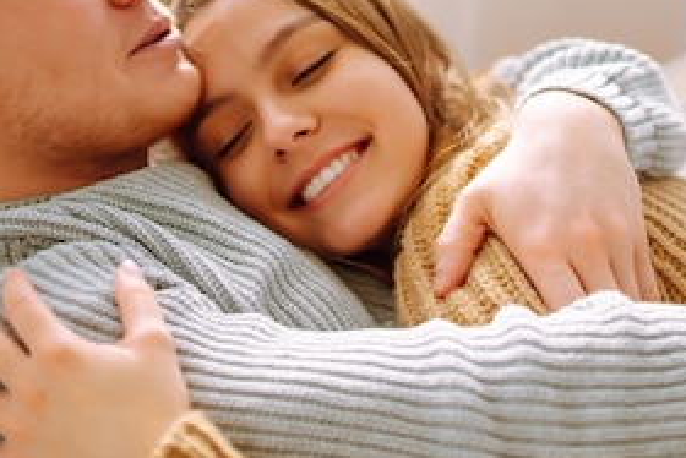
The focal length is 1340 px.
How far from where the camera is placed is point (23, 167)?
1.09m

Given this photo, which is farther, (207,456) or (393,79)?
(393,79)

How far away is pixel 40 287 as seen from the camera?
900mm

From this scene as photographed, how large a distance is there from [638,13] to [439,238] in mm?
1213

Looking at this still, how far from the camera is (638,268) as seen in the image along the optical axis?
1019mm

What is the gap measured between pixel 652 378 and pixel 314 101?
43cm

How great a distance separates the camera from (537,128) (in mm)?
1093

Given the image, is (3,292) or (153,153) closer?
(3,292)

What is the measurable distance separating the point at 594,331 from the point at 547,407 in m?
0.06

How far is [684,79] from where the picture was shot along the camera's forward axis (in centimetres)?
165

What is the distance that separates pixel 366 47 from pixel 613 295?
15.8 inches

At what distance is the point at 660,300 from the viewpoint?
1042 millimetres

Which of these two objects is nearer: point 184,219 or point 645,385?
point 645,385

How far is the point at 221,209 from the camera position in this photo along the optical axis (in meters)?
1.05

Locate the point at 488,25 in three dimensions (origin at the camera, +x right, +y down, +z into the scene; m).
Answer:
(0.21, -0.29, 1.89)

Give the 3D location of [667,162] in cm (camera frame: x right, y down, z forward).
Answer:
(28, -6, 114)

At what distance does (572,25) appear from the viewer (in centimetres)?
202

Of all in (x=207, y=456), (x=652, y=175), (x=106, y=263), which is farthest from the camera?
(x=652, y=175)

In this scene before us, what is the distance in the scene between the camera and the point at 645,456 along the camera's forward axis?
791 mm

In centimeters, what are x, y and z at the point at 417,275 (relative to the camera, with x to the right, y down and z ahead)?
(6, 4, 103)

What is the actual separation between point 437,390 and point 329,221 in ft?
1.09

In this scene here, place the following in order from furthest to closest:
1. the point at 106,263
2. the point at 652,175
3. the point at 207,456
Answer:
the point at 652,175
the point at 106,263
the point at 207,456

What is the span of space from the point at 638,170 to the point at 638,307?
0.99 feet
